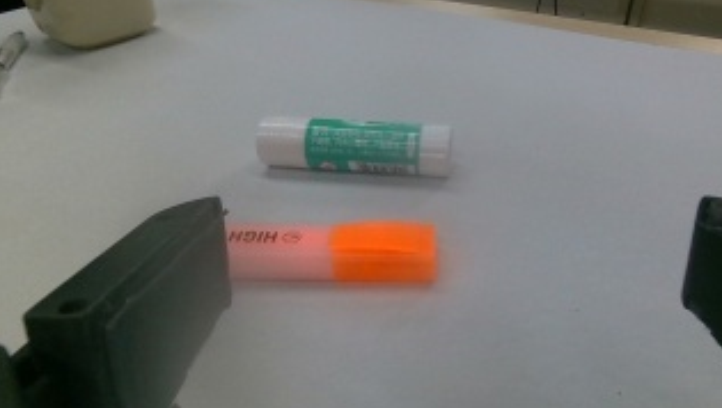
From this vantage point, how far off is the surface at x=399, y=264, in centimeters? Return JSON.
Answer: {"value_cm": 18.8}
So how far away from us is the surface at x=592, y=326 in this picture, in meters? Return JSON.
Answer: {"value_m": 0.169}
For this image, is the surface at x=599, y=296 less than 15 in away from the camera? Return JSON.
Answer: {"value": true}
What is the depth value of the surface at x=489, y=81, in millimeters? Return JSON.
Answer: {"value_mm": 330}
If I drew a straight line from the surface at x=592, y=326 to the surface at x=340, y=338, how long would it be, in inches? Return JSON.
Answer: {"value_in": 3.5}
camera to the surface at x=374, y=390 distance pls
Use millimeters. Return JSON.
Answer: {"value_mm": 159}
